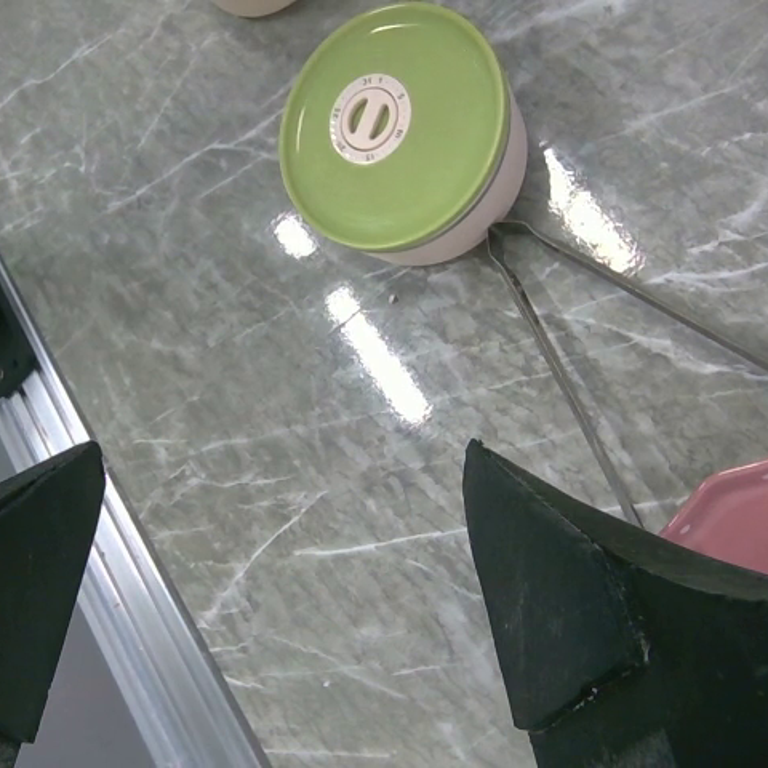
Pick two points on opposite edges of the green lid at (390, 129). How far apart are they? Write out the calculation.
True span ≈ 11.4 cm
Endpoints: (304, 217), (483, 37)
Apparent span = √((483 - 304)² + (217 - 37)²) = 254 px
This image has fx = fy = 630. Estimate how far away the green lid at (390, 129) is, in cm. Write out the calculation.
Depth = focal length · true span / apparent span = 630 · 11.4 / 254 = 28.3 cm
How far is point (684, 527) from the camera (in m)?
0.288
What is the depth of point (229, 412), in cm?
43.2
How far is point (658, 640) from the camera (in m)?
0.066
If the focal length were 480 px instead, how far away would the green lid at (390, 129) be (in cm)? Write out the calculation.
Depth = focal length · true span / apparent span = 480 · 11.4 / 254 = 21.5 cm
